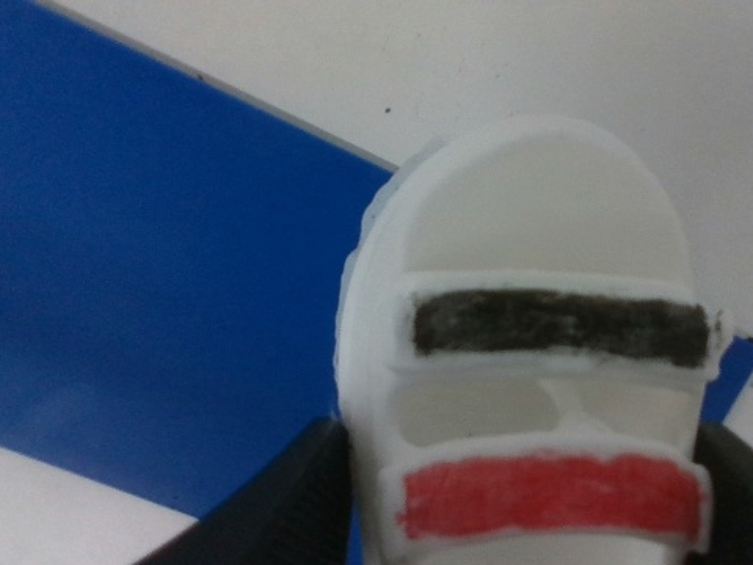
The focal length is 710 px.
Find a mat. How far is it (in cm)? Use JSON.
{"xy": [112, 269], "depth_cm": 17.3}
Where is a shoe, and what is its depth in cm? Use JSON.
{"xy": [537, 236], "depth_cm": 10.2}
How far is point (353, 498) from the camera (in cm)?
11.9
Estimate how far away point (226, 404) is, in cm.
18.0
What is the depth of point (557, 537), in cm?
9.2
